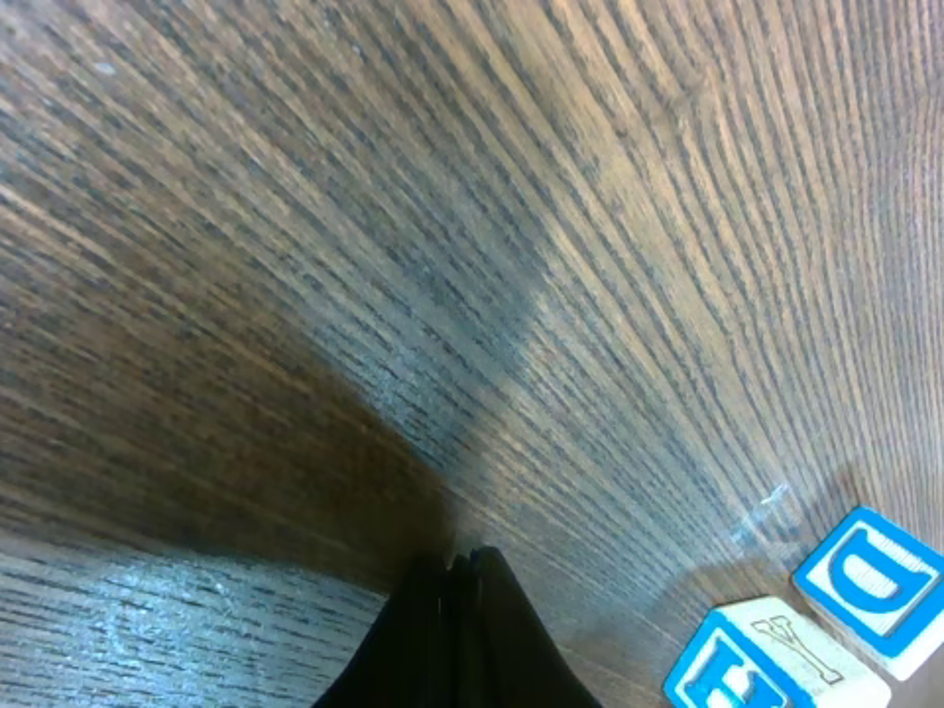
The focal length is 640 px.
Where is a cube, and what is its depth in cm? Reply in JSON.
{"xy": [882, 587], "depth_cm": 16.4}
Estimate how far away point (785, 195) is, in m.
0.097
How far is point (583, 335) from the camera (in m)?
0.089
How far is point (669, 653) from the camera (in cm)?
16.1
